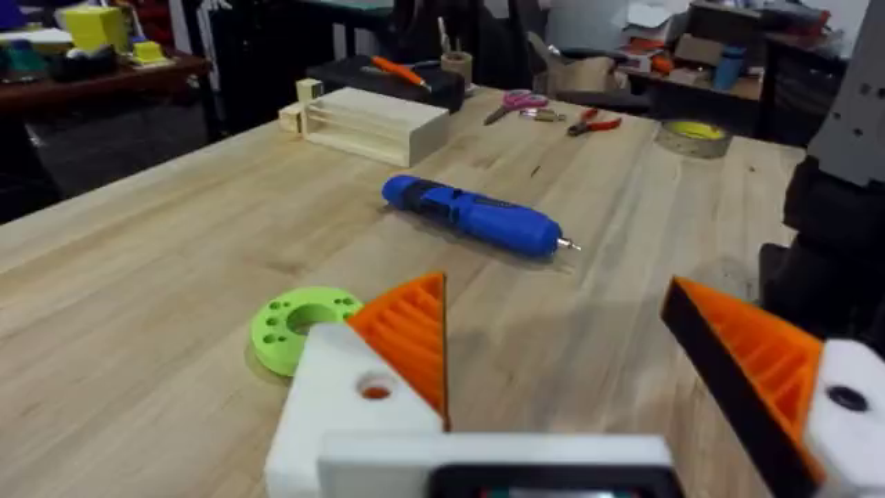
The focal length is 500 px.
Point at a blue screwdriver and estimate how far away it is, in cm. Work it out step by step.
Pixel: (499, 222)
Edge pixels: (385, 184), (579, 249)
Span in the image = √((579 - 385)² + (249 - 184)²) = 205 px
Physical span ≈ 22.4 cm
Depth = focal length · physical span / span in the image = 500 · 22.4 / 205 = 54.6 cm
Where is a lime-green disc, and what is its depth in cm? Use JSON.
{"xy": [306, 306], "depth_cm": 40.5}
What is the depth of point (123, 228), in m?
0.519
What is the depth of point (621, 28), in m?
2.335
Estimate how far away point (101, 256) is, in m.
0.478
